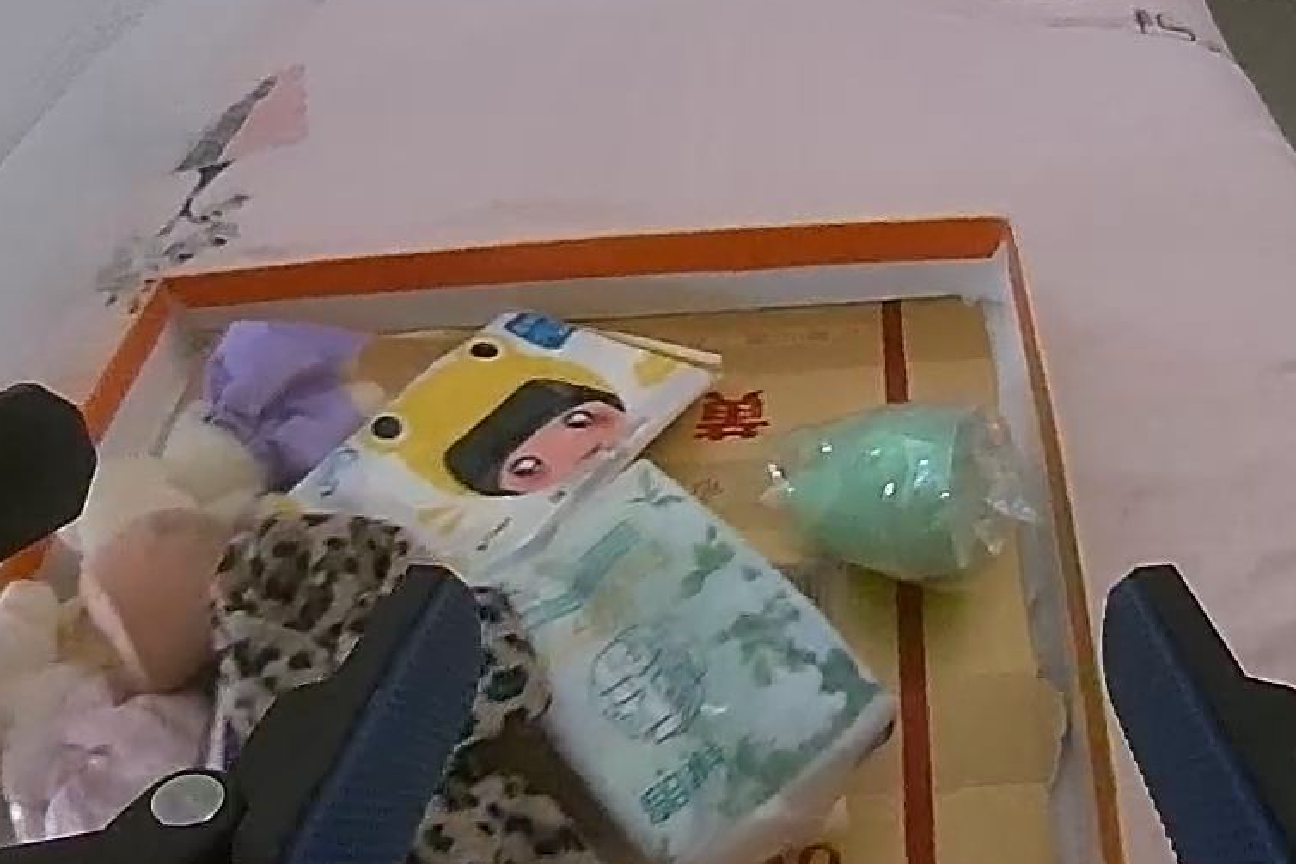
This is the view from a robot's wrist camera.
In terms of distance to the camera, which is greater: the mint-green wrapped sponge at (x=898, y=476) or the purple pouch at (x=279, y=390)?
(A) the mint-green wrapped sponge
(B) the purple pouch
Answer:
B
How wide must the gripper open to fit around the mint-green wrapped sponge at (x=898, y=476)?
(A) 111 mm
(B) 54 mm
(C) 226 mm
(D) 27 mm
Answer:
B
between the yellow cartoon tissue pack at (x=519, y=442) and the green-patterned tissue pack at (x=700, y=657) which is further from camera
(A) the green-patterned tissue pack
(B) the yellow cartoon tissue pack
Answer:
B
how far apart the mint-green wrapped sponge at (x=898, y=476) and the yellow cartoon tissue pack at (x=519, y=442)
(A) 207 mm
(B) 398 mm
(C) 56 mm
(D) 108 mm
Answer:
D
